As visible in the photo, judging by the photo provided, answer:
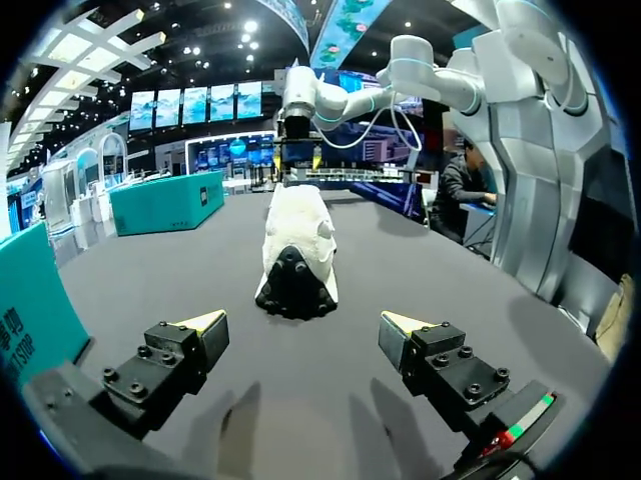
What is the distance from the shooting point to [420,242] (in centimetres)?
41.0

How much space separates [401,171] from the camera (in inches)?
97.65

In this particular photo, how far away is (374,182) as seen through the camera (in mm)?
2651

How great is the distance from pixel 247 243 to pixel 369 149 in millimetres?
2727

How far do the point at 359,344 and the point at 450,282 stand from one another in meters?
0.18

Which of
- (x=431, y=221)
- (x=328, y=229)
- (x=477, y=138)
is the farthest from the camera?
(x=431, y=221)

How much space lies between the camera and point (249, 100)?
4235 millimetres

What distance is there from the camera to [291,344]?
6.81 inches

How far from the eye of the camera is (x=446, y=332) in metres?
0.07

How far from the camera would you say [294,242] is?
0.18m

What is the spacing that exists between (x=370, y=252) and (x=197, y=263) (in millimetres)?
300

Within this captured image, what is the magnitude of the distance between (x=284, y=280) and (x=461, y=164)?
1.67 meters

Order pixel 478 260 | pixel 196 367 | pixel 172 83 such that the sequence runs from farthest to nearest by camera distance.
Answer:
pixel 172 83, pixel 478 260, pixel 196 367

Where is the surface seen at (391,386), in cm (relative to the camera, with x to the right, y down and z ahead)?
(5.9, 11.1, 12.4)

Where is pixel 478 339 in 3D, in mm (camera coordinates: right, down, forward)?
(167, 102, 148)

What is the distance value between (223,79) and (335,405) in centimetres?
585.5

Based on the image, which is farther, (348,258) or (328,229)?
(348,258)

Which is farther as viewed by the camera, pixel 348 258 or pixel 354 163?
pixel 354 163

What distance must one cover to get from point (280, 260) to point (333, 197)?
780 millimetres

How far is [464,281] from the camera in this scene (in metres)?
0.25

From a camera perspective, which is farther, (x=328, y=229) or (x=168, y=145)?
(x=168, y=145)

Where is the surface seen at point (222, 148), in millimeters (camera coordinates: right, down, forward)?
(-2246, -2259, 4580)

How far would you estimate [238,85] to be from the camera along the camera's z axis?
12.978 feet
